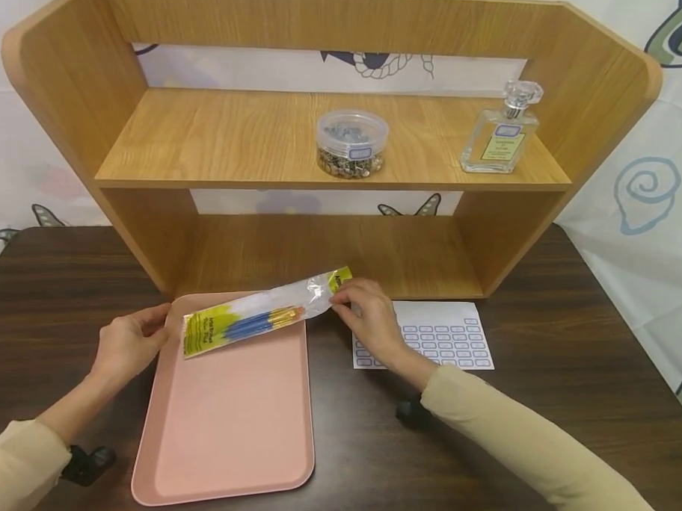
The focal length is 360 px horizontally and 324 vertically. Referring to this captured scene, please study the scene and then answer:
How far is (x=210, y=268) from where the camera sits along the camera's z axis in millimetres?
576

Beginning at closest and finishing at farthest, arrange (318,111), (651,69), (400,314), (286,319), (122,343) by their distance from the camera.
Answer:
1. (651,69)
2. (122,343)
3. (318,111)
4. (286,319)
5. (400,314)

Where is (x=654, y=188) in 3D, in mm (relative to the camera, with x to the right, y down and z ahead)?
(465, -111, 537)

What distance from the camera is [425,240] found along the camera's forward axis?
648 mm

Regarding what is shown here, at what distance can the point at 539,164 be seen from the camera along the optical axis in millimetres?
395

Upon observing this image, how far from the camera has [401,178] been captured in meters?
0.363

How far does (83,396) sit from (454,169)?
0.441 metres

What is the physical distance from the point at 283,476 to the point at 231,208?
0.470m

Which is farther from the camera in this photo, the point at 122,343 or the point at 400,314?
the point at 400,314

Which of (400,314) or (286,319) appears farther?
(400,314)

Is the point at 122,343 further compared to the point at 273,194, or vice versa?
the point at 273,194

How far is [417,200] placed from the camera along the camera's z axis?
2.260 feet

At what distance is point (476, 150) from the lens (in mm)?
358

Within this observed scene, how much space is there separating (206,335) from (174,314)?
0.056 metres

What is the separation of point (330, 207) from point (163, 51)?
1.156ft

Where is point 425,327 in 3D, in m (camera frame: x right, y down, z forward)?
(0.128, 0.121, 0.545)

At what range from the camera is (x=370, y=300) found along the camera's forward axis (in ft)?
1.429

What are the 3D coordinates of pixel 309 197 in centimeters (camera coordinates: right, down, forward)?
(-5.8, -11.7, 66.0)

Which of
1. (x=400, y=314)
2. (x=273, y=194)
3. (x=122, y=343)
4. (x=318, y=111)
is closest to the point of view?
(x=122, y=343)

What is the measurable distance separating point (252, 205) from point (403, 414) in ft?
1.491

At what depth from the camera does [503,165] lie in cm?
38.3

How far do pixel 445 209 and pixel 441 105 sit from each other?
0.260 meters

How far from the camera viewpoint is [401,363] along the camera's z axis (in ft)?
1.353
